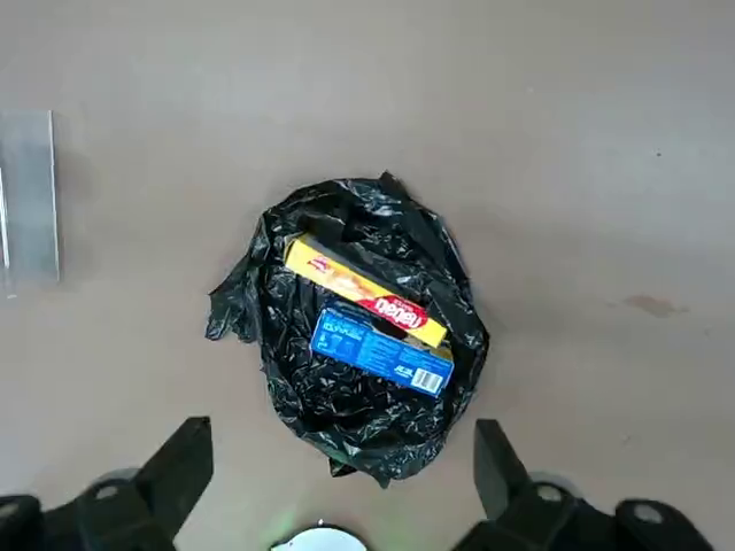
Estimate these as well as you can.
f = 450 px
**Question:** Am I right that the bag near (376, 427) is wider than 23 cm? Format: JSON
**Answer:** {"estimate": true}

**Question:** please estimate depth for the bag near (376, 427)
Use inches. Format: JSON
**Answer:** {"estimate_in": 23.1}

